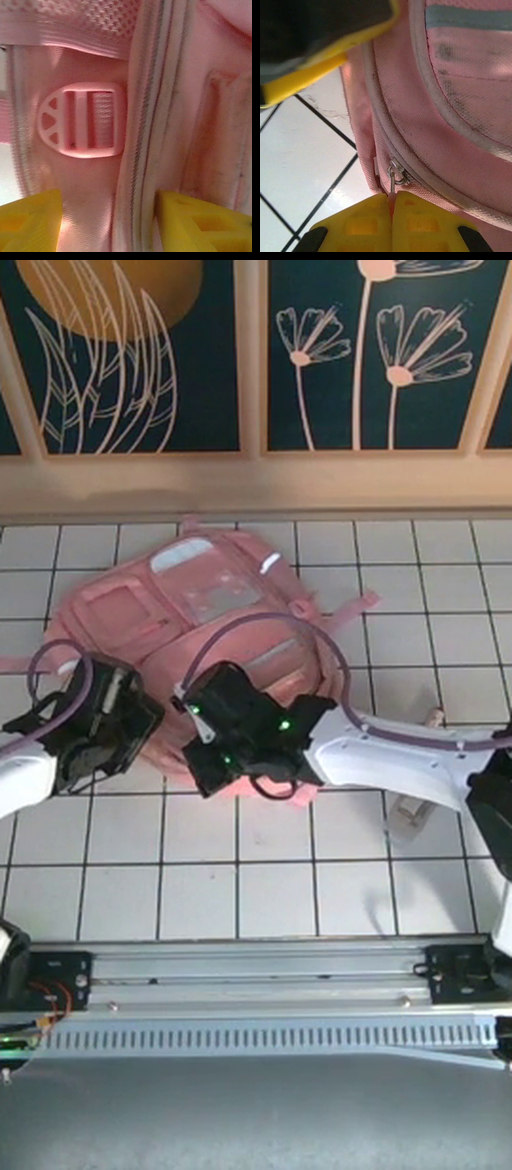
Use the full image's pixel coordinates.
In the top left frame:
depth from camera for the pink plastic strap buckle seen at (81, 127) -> 85 mm
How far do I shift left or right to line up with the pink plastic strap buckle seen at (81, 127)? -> Left 11 mm
